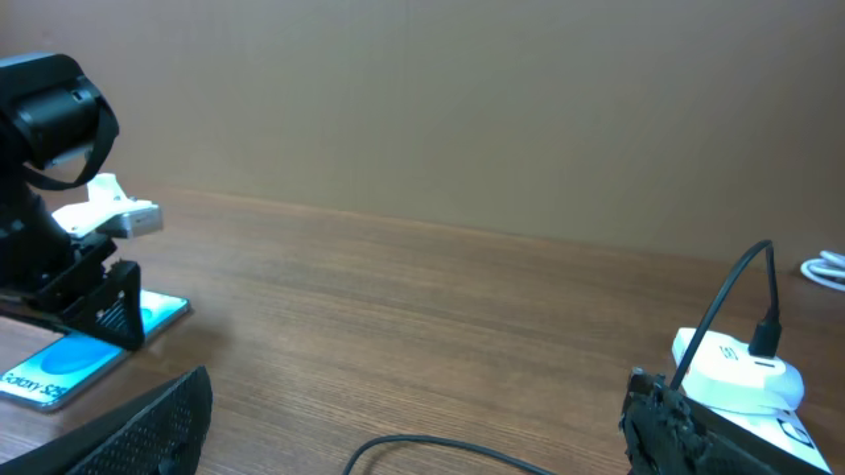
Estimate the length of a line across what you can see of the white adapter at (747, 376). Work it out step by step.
Physical span ≈ 4.2 cm
Edges: (732, 410), (757, 357)
Apparent span = √((757 - 732)² + (410 - 357)²) = 59 px
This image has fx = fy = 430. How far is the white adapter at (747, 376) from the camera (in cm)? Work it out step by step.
Depth = focal length · physical span / apparent span = 430 · 4.2 / 59 = 30.6 cm
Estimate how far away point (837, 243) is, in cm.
51.4
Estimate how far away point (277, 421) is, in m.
0.312
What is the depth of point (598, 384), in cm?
35.4
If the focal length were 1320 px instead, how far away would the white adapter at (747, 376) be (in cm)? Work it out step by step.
Depth = focal length · physical span / apparent span = 1320 · 4.2 / 59 = 94.0 cm
